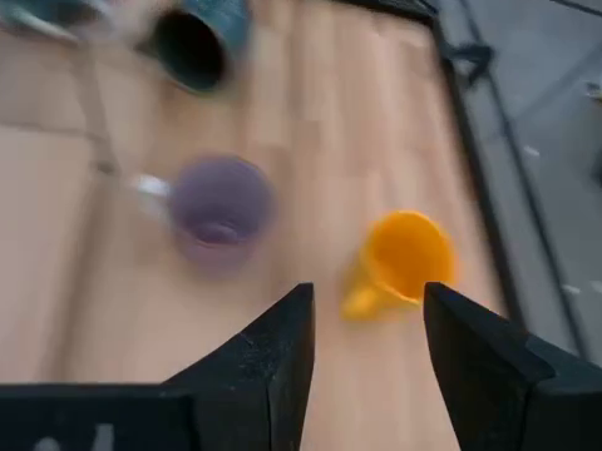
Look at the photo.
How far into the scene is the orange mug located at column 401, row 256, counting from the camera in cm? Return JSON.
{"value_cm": 40.0}
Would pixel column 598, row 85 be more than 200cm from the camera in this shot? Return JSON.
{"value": true}
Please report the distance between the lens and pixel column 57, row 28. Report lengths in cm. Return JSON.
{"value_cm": 47.8}
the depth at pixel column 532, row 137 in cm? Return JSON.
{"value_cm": 211.9}
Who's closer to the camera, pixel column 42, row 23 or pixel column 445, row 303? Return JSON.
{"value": "pixel column 445, row 303"}
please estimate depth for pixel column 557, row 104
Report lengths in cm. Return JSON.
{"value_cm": 234.6}
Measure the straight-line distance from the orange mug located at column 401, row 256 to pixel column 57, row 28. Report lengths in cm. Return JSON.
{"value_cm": 45.6}
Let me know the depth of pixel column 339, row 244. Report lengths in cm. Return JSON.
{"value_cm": 44.7}
